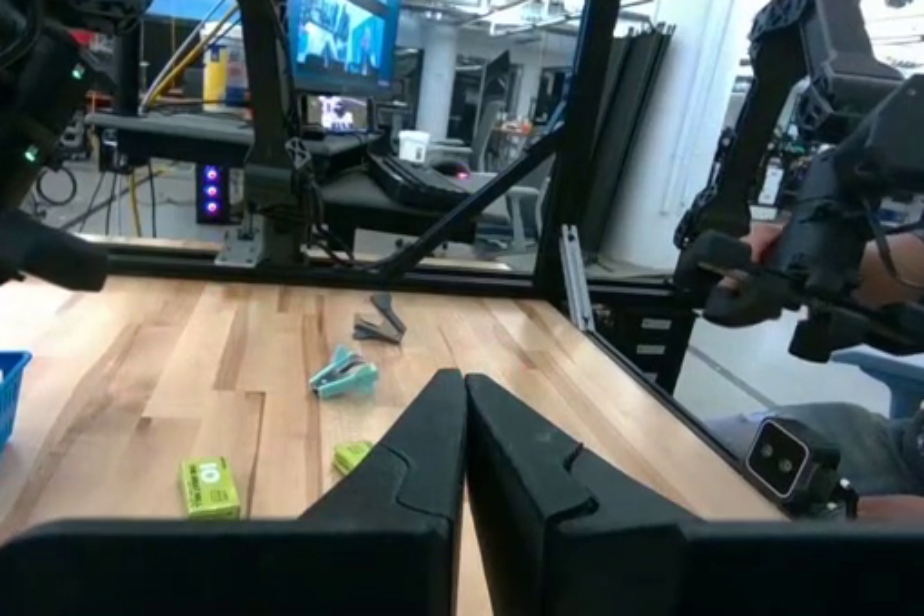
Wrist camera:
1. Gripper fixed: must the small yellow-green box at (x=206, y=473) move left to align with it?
No.
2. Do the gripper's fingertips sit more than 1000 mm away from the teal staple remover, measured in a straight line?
No.
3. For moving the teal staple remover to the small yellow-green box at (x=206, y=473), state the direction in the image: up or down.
Down.
